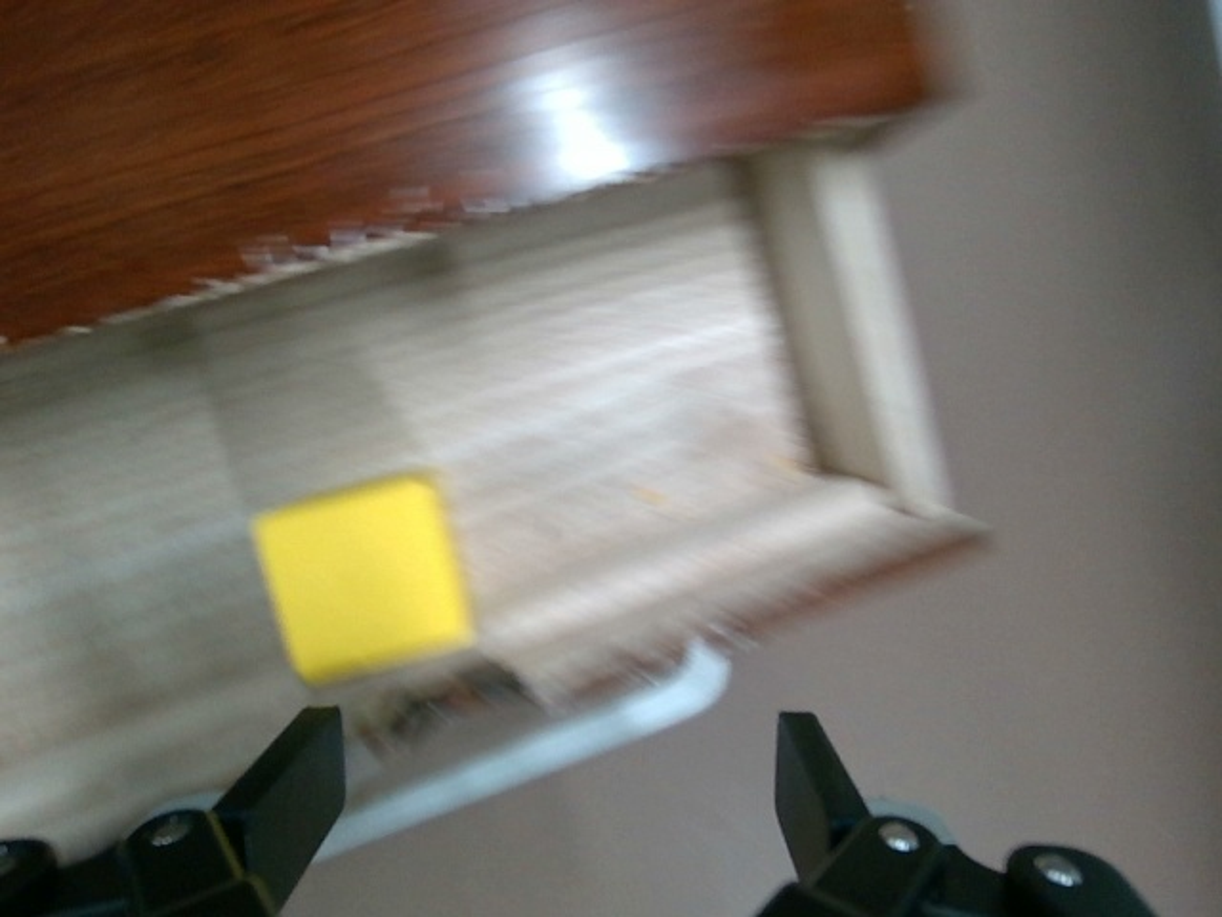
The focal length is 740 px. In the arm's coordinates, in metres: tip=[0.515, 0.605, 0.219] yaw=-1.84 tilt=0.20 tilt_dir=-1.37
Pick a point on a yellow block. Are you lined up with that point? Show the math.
Yellow block: pixel (363, 574)
Spot straight below the gripper: (548, 673)
Gap right in the image ≈ -0.050 m
Gap up in the image ≈ 0.028 m
Image right, in the arm's axes = (cos(yaw), sin(yaw)) = (cos(-1.84), sin(-1.84)) = (-0.266, -0.964)
Image up, in the arm's axes = (-sin(yaw), cos(yaw)) = (0.964, -0.266)
Move = gap right × image right + gap up × image up = -0.050 × (-0.266, -0.964) + 0.028 × (0.964, -0.266) = (0.040, 0.041) m
Target = tip + move = (0.515, 0.605) + (0.040, 0.041) = (0.555, 0.646) m
Distance to move = √(0.040² + 0.041²) = 0.057 m
Lined up (within 0.02 m)? 0.057 ≥ 0.02, so no
